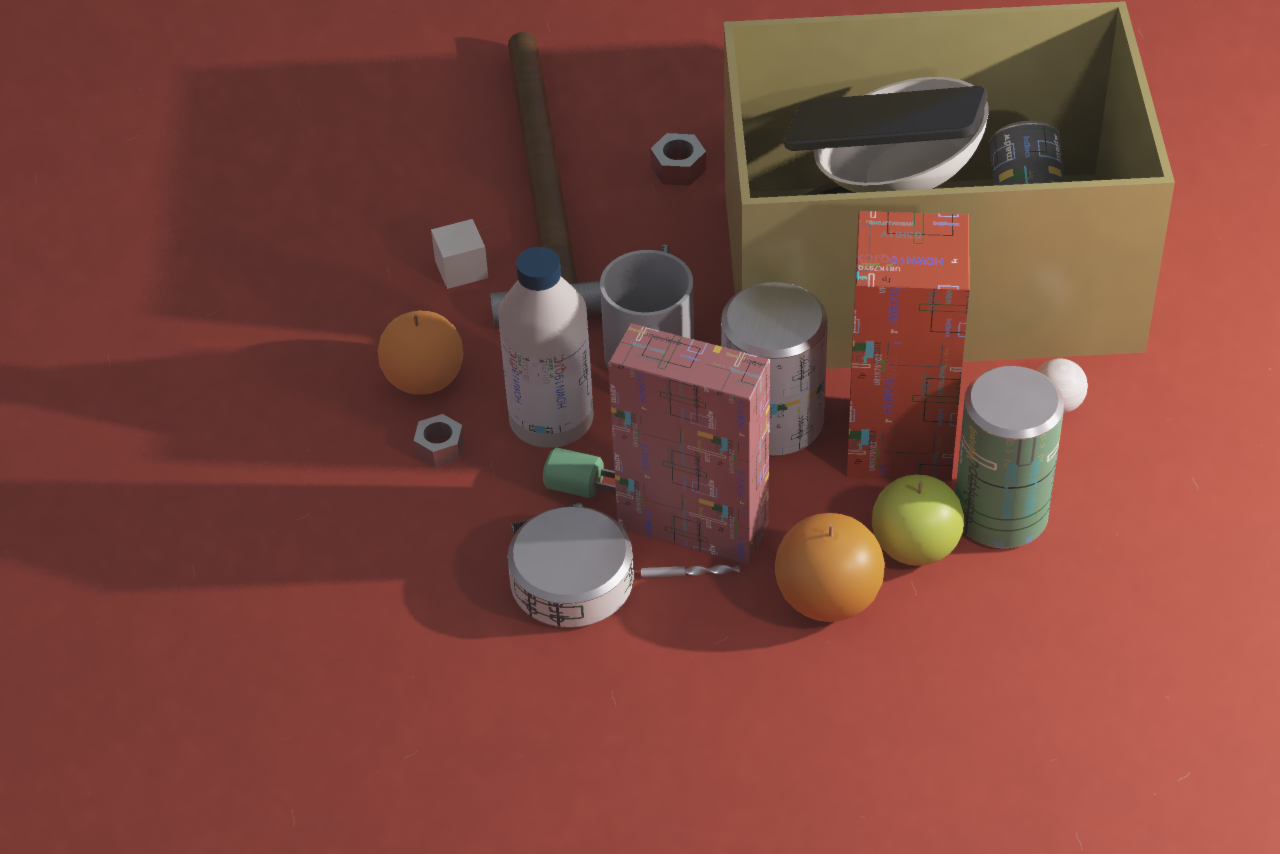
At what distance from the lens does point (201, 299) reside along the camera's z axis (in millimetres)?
1926

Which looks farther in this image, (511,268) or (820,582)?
(511,268)

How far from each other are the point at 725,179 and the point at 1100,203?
34.4cm

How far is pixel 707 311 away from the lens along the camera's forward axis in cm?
190.0

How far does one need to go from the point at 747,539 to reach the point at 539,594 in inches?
5.87

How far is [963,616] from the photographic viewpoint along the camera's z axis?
66.85 inches

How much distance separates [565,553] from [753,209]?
27.2cm

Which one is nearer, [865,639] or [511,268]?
[865,639]

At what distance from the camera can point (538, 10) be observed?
215.0 cm

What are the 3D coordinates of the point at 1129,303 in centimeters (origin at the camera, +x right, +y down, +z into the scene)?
(35.6, -9.0, 181.8)

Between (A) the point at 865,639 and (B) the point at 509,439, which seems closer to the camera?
(A) the point at 865,639

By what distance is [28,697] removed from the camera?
5.501ft

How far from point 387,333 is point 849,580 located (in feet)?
1.32

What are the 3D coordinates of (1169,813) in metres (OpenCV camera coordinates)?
(0.336, 0.245, 1.588)

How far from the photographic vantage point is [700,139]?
203.2 centimetres

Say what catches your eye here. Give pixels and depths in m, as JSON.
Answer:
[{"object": "nut", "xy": [435, 431], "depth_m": 1.817}]

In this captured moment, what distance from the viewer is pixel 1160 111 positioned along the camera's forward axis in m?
2.04

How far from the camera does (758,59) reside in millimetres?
1885
